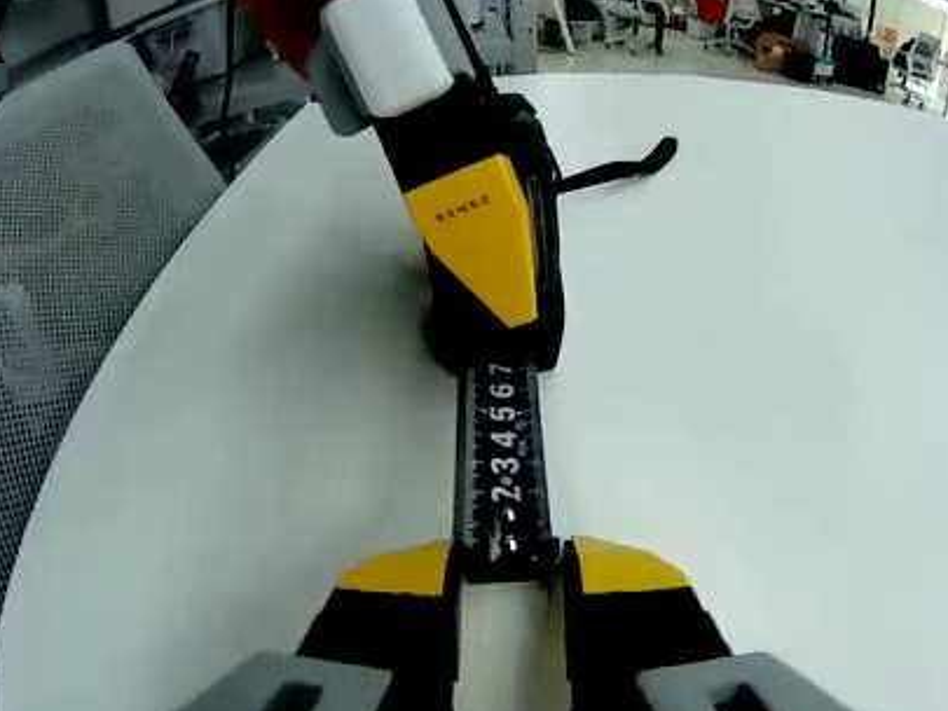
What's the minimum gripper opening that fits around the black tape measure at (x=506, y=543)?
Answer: 2.3 centimeters
